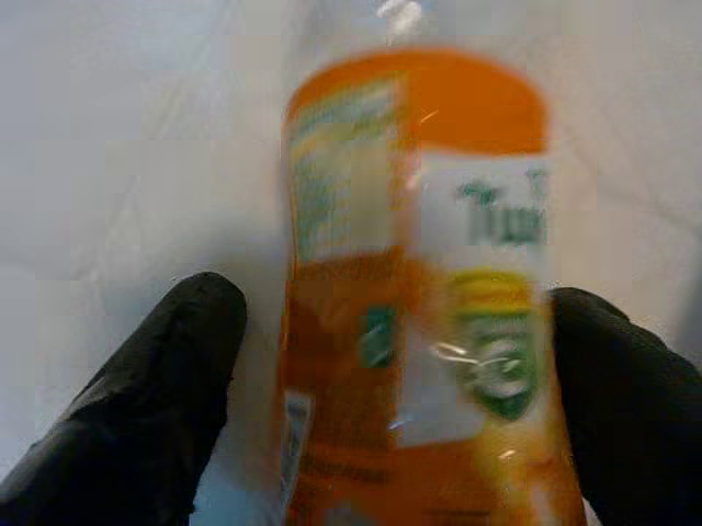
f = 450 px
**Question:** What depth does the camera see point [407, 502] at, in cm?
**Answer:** It's 6 cm away.

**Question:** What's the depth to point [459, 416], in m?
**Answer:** Close to 0.07 m.

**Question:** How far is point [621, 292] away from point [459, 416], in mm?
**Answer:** Somewhere around 79 mm.

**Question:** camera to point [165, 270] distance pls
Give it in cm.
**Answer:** Close to 11 cm.

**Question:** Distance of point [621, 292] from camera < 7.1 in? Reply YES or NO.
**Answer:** YES

